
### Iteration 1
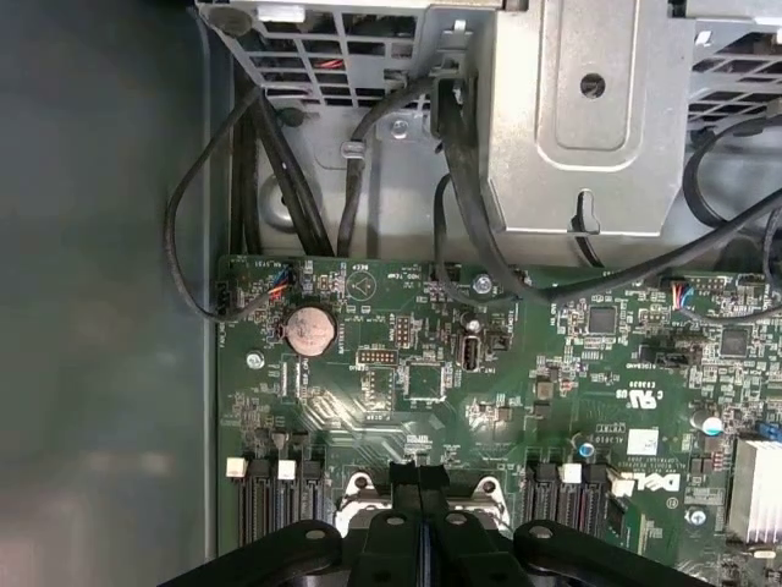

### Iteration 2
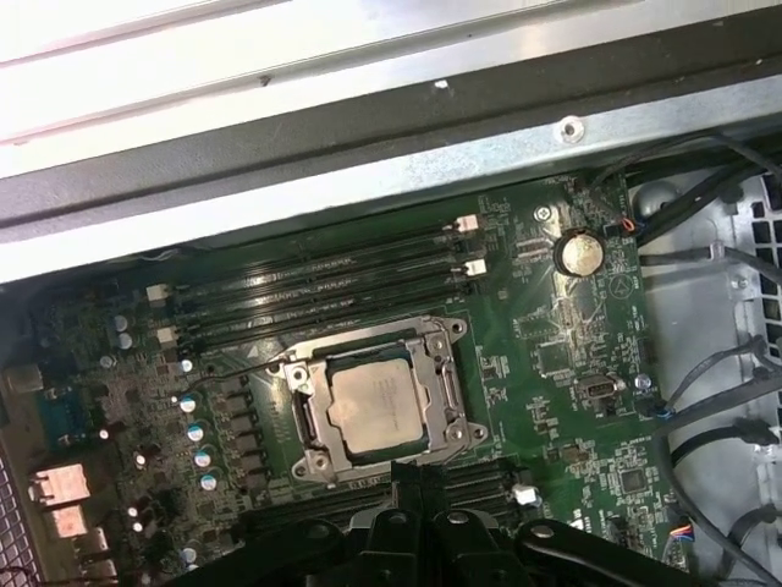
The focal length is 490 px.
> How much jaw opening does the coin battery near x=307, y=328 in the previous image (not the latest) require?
2.0 centimetres.
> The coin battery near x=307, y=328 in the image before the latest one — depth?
19.9 centimetres.
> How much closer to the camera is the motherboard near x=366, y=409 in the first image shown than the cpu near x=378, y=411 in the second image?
3.3 centimetres.
